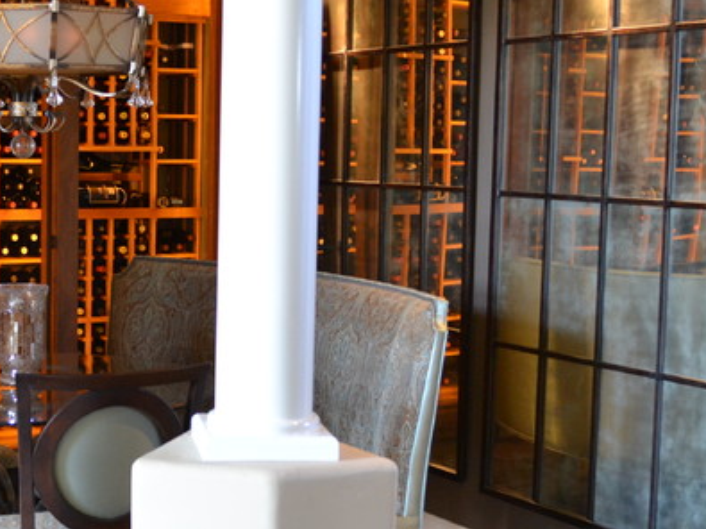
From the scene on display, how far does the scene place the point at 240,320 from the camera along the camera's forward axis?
7.56ft

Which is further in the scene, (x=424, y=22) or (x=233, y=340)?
(x=424, y=22)

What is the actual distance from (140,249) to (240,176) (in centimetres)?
444

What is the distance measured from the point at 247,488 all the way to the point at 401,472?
1.76 m

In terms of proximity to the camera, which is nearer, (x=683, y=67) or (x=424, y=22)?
(x=683, y=67)

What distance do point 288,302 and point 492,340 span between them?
2.55 metres

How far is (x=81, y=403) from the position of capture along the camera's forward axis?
3.15 metres

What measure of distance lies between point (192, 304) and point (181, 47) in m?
2.09

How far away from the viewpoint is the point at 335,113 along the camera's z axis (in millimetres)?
5564

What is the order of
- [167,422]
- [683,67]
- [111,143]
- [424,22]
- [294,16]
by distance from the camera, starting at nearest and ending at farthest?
[294,16] < [167,422] < [683,67] < [424,22] < [111,143]

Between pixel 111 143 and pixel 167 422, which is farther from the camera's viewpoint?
pixel 111 143

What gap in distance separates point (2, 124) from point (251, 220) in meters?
1.77

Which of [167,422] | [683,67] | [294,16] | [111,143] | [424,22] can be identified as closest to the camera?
[294,16]

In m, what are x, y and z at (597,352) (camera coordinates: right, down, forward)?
(0.73, 0.27, 4.36)

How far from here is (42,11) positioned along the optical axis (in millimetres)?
3291

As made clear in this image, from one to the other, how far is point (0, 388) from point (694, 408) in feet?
6.49

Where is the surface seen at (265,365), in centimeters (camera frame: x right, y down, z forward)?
(-15, 17, 230)

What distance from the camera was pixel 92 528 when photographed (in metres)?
3.23

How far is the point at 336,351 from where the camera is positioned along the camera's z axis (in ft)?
14.5

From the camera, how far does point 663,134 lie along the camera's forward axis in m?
4.13

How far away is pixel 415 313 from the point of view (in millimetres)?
4005

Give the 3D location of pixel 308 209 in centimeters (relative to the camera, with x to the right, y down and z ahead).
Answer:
(-8, -9, 232)

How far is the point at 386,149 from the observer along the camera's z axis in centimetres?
525
